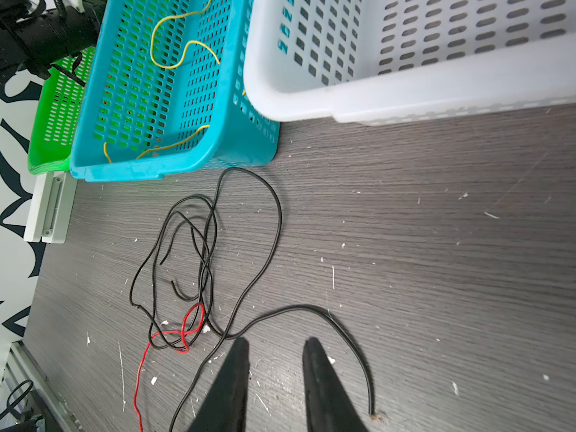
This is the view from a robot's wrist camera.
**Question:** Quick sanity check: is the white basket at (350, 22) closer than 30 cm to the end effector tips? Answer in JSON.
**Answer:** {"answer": true}

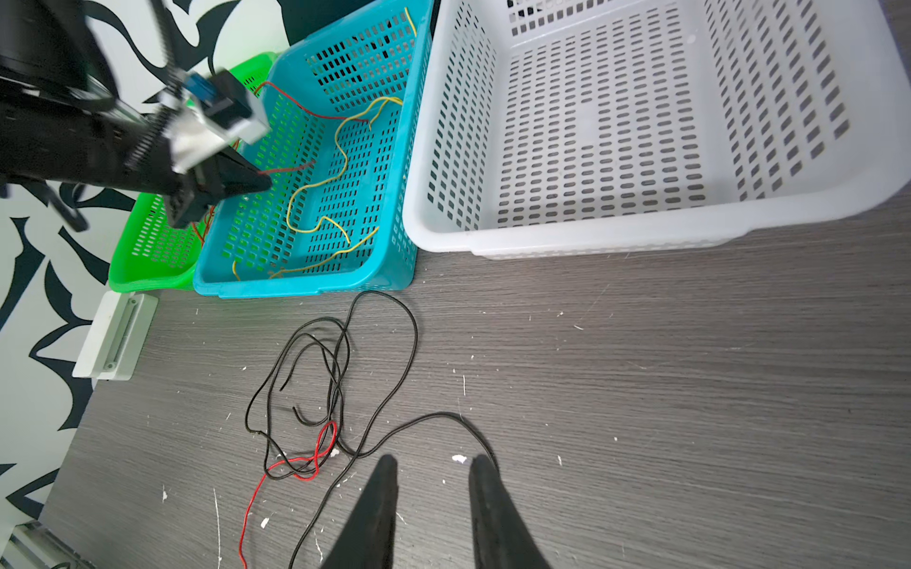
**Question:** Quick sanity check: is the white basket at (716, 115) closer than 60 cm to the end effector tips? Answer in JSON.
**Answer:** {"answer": true}

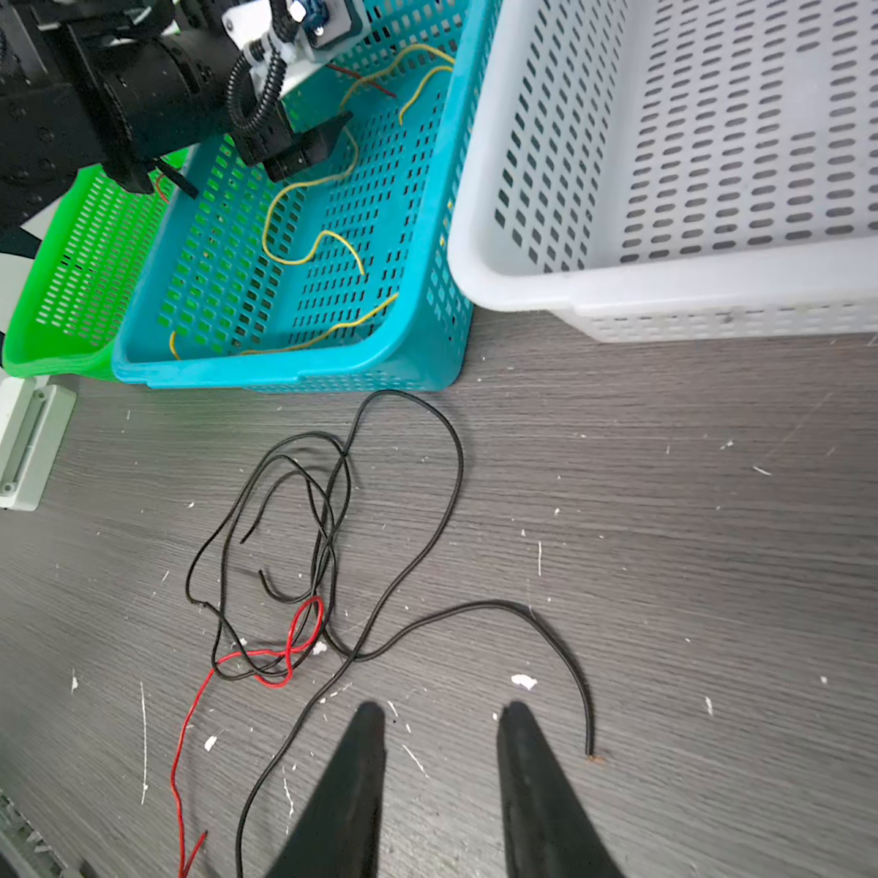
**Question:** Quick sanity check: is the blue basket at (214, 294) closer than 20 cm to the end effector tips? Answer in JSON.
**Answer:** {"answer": false}

